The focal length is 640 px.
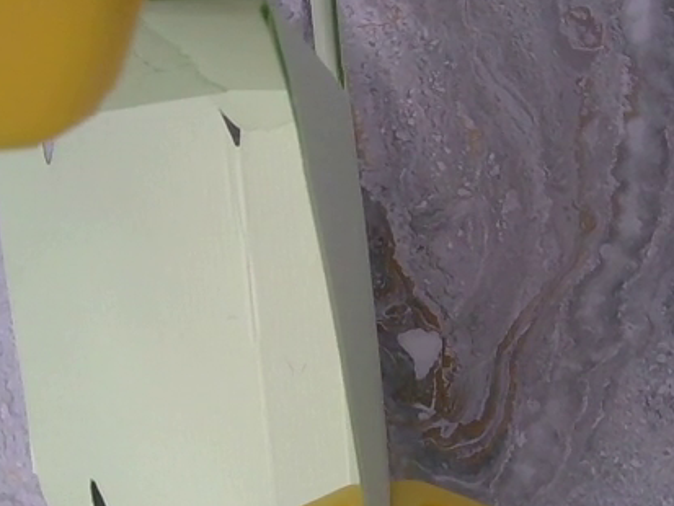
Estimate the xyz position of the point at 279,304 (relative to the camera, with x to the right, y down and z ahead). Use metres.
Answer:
(-0.022, 0.020, 0.252)

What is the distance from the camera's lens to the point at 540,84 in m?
0.282

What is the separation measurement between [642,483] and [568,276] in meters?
0.093

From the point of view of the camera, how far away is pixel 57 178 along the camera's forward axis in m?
0.305

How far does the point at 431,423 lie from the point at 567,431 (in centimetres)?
5.8

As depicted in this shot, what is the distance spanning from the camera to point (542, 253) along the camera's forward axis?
0.901ft

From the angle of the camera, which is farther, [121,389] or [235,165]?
[121,389]

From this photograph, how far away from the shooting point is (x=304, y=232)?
0.799ft

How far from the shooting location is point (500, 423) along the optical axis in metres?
0.271

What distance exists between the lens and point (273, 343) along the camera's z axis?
0.835 ft

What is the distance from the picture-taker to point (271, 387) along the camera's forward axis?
0.256m

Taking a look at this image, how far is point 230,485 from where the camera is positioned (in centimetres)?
27.0

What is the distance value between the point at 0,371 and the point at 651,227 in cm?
31.2

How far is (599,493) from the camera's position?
10.25 inches

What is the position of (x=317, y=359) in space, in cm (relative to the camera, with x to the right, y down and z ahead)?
(-0.7, 4.0, 24.1)

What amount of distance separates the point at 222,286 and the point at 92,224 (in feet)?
0.250

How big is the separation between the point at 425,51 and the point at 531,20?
0.162ft

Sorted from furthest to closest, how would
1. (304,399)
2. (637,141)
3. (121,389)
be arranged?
(121,389), (637,141), (304,399)

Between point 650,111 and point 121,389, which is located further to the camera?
point 121,389

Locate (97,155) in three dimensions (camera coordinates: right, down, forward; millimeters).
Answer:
(-107, -43, 293)

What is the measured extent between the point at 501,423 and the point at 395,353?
0.181 ft

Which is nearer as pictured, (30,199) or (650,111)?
(650,111)

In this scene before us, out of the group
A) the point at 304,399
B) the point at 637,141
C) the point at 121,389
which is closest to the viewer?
the point at 304,399
